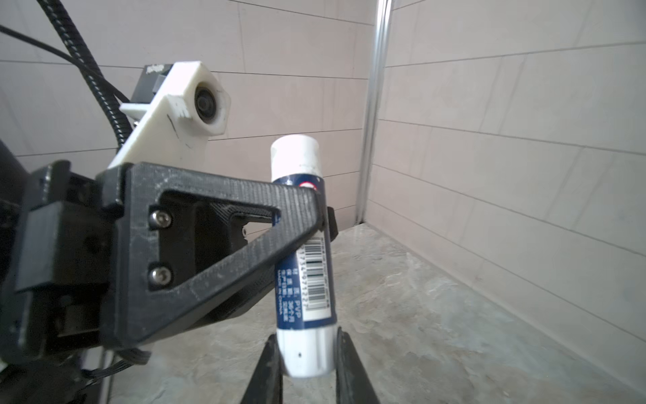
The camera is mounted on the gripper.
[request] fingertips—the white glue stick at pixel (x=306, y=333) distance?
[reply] Approx. 18 millimeters
